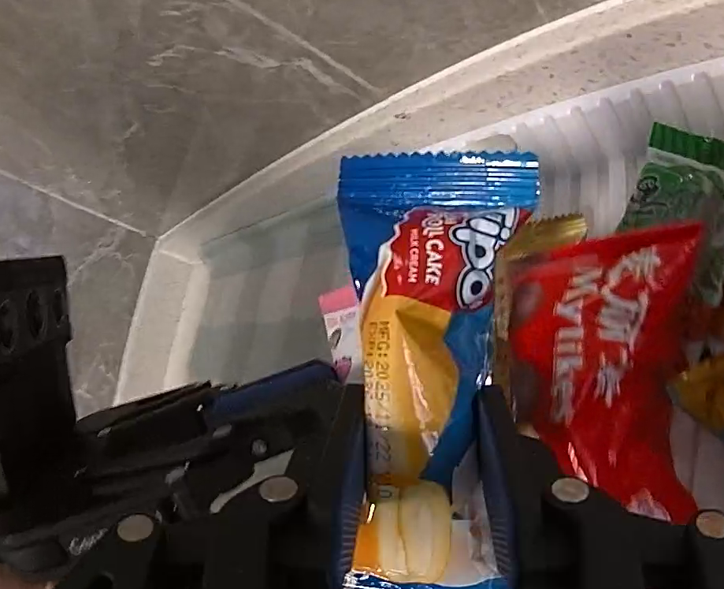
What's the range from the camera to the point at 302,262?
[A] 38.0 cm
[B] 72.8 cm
[A]
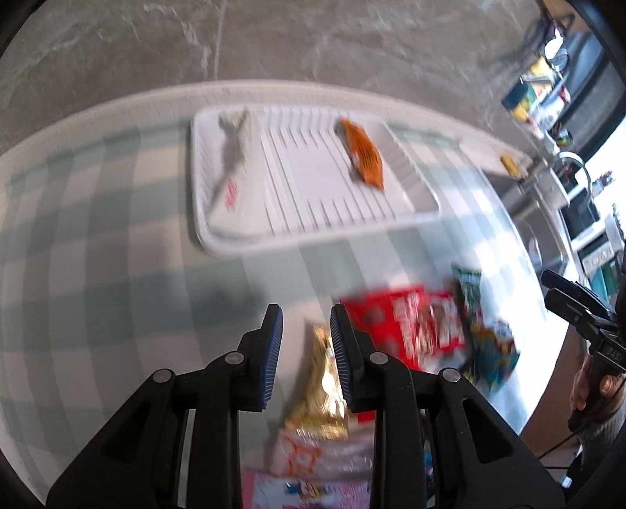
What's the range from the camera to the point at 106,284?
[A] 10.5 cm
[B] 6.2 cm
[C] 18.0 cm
[C]
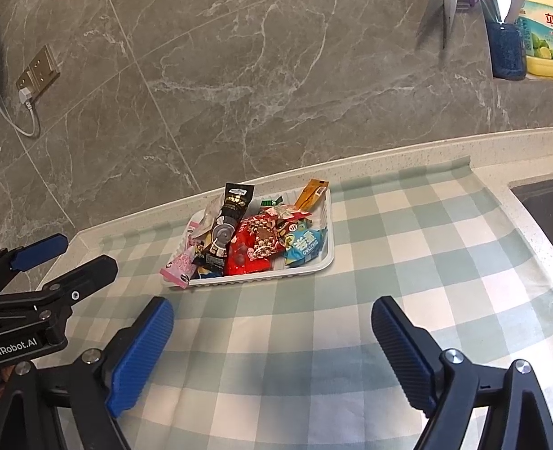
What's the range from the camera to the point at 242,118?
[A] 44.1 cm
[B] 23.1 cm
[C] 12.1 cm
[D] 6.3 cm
[A]
